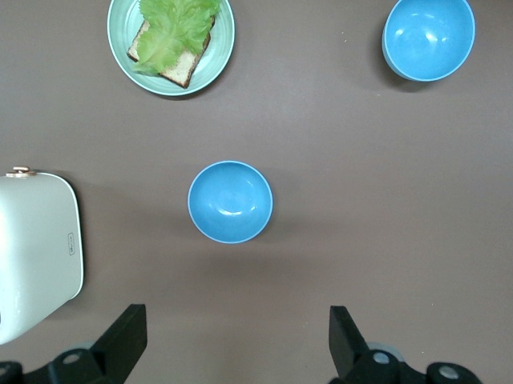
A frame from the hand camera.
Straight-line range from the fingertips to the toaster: forty-one centimetres.
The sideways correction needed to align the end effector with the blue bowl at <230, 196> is four centimetres to the left.
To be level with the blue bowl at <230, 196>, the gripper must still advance thirty-eight centimetres.
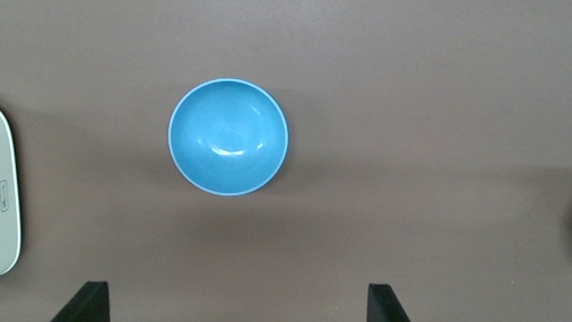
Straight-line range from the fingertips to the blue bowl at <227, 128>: thirty-eight centimetres.
